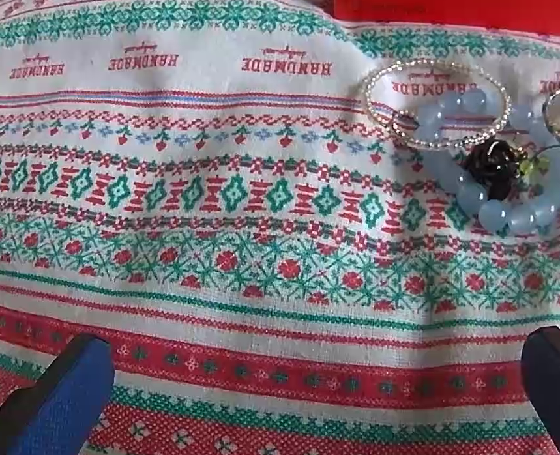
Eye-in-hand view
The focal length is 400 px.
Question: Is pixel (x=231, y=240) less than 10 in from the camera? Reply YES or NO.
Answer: YES

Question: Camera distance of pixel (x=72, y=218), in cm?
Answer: 19.4 cm

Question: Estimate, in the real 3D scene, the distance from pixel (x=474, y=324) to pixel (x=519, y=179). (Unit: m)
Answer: 0.068 m

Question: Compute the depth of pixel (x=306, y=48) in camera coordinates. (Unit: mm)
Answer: 211 mm

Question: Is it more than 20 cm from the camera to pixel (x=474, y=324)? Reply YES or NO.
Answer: NO

